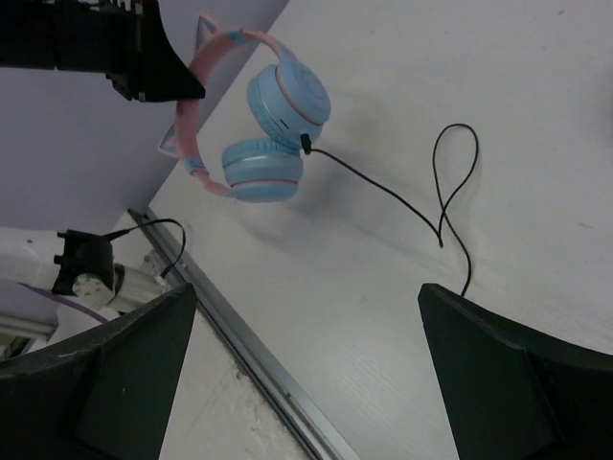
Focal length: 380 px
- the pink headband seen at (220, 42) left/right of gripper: Left.
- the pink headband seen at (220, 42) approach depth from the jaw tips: 353 millimetres.
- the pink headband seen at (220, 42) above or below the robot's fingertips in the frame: Above.
